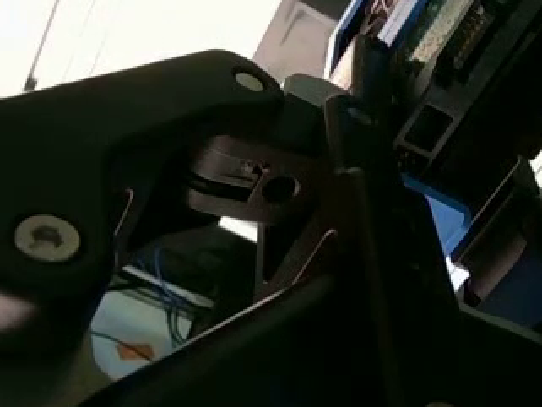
Query: What's the distance to the point at [281, 228] from the camera position, in centimeters? Answer in JSON.
Result: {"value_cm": 11.5}
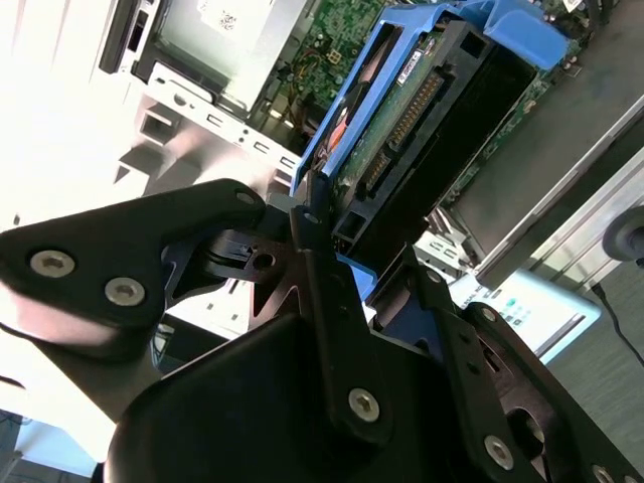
Query: What's the distance to the point at [427, 289] from the camera position, in centimeters? Answer in JSON.
Result: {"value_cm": 11.8}
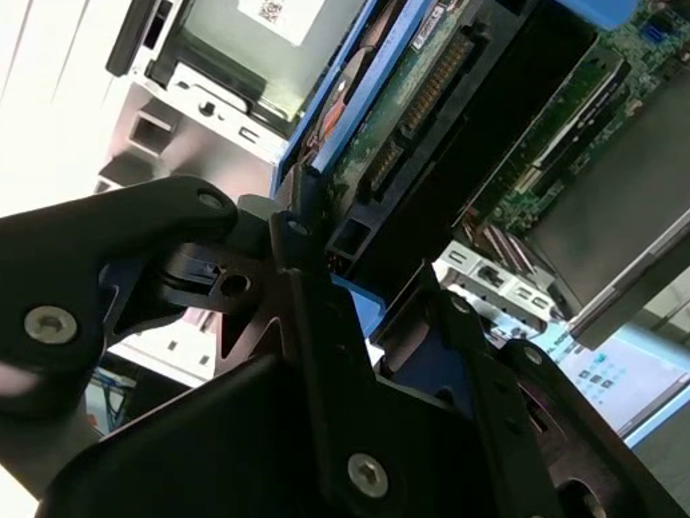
Query: What's the distance to the point at [469, 330] from the camera position, in centimeters? Answer in JSON.
Result: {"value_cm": 11.9}
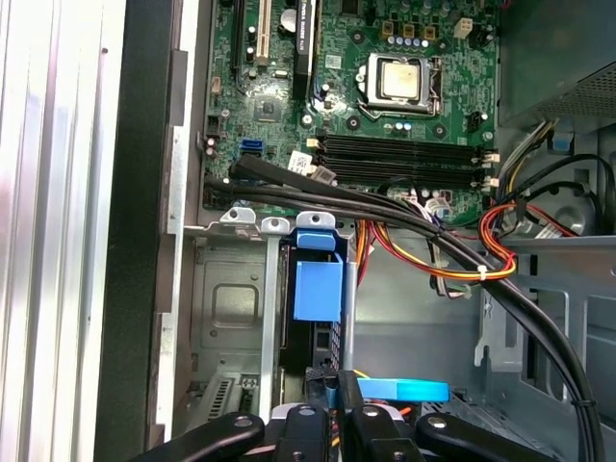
Query: What's the distance to the point at [23, 443] from the camera position, in centimeters? Answer in JSON.
Result: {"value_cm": 30.1}
